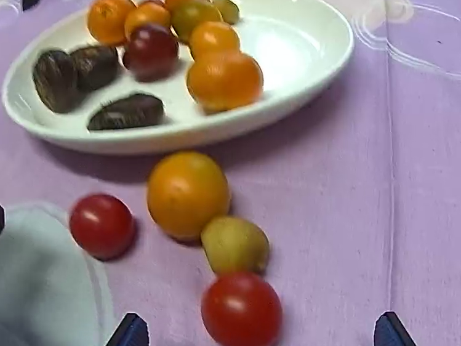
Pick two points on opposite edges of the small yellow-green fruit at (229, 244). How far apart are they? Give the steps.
Physical span ≈ 2.7 cm
Edges: (202, 246), (269, 242)
Span in the image = √((269 − 202)² + (246 − 242)²) = 67 px
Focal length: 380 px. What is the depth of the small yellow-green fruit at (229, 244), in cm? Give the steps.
Distance = focal length × physical span ÷ span in the image = 380 × 2.7 ÷ 67 = 15.3 cm
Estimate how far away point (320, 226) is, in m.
0.175
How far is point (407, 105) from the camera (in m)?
0.225
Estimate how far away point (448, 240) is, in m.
0.164
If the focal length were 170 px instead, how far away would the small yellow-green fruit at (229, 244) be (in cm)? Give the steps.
Distance = focal length × physical span ÷ span in the image = 170 × 2.7 ÷ 67 = 6.9 cm
